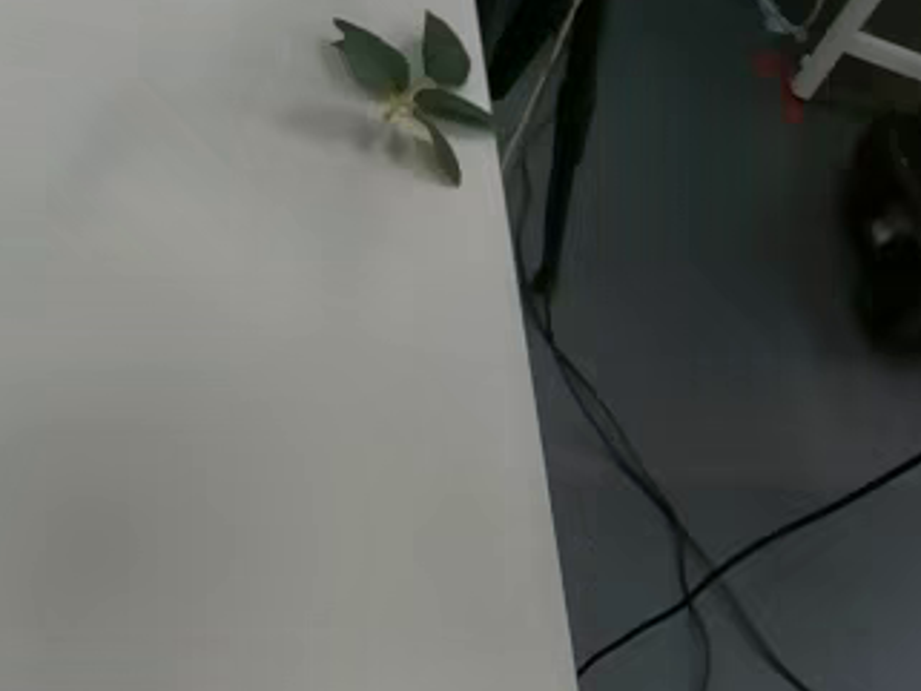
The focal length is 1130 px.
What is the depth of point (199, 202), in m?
0.490
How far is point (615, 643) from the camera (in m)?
1.415
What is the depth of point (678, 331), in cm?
188.8
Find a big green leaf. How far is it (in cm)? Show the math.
Location: (374, 64)
Edges: (340, 42), (405, 85)
Apparent size = sqrt((405 - 340)**2 + (85 - 42)**2) = 78 px
Actual size ~ 4.3 cm
Distance from the camera = focal length * actual size / apparent size = 1130 * 4.3 / 78 = 62.3 cm
